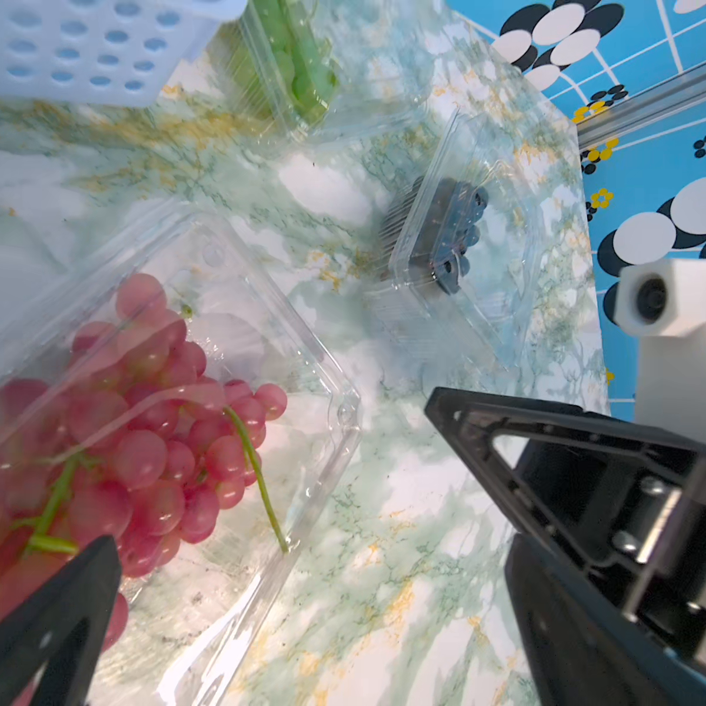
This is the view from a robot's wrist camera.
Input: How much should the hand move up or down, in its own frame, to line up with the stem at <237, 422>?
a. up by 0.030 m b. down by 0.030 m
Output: b.
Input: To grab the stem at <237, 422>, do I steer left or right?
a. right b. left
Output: b.
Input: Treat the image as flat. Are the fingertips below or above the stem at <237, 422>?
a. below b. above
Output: a.
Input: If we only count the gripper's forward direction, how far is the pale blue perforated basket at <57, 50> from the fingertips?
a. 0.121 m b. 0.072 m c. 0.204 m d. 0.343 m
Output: a.
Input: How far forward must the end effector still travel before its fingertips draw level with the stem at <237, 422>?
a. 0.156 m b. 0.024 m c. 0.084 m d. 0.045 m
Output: c.
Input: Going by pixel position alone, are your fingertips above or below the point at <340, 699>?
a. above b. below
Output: a.
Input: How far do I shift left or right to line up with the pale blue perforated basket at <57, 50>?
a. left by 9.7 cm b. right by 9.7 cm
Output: a.
